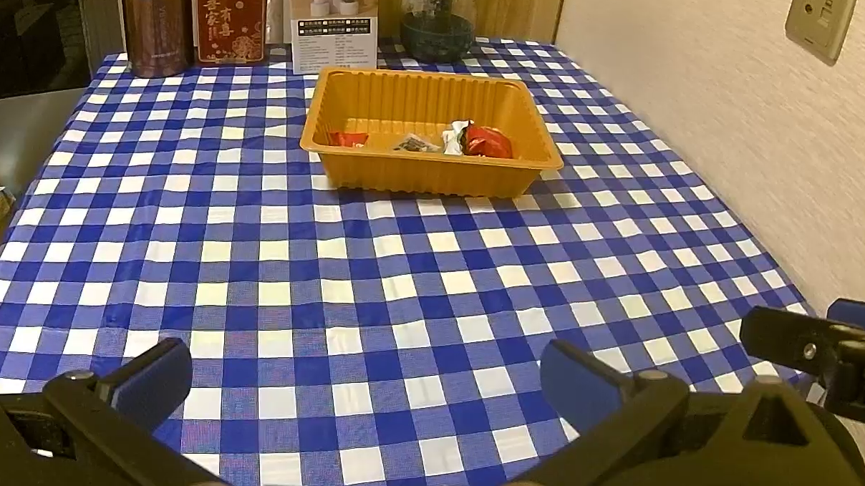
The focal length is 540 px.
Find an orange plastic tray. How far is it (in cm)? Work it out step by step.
Pixel: (432, 176)
Edge pixels: (304, 126), (553, 140)
Span in the image = sqrt((553 - 304)^2 + (140 - 126)^2) = 249 px
Actual span: about 27.1 cm
Distance from the camera = focal length * actual span / span in the image = 540 * 27.1 / 249 = 58.8 cm
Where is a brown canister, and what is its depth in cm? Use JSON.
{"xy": [156, 11], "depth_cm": 71.4}
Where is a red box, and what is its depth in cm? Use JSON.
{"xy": [231, 15], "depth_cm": 76.1}
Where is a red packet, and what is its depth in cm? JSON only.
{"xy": [485, 140], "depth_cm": 61.4}
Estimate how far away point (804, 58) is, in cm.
43.2
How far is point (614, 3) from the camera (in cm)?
78.6
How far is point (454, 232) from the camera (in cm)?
52.6
